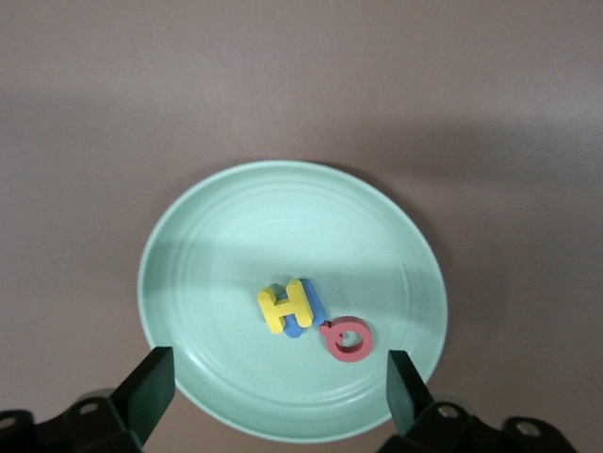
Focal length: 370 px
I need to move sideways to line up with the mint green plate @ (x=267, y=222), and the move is 1.4 cm left.
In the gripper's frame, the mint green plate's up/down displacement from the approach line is 6.1 cm up.
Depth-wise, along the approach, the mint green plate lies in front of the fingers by 8.1 cm.
